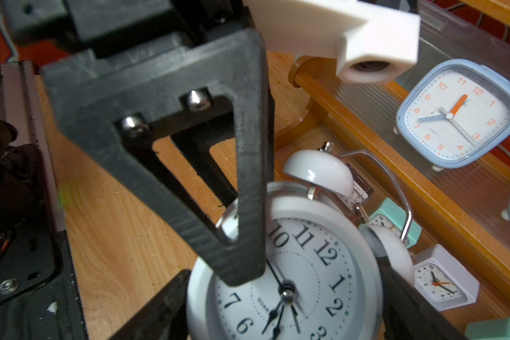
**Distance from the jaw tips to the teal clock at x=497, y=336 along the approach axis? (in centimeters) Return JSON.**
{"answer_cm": 7.2}

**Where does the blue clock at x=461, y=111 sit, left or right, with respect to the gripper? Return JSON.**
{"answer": "right"}

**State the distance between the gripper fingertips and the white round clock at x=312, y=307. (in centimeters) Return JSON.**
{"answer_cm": 1.5}

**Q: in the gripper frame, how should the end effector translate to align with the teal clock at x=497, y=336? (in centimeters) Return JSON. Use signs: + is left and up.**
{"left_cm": -24.1, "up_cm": -18.8}

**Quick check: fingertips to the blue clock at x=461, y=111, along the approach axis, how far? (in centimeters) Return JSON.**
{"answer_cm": 15.3}

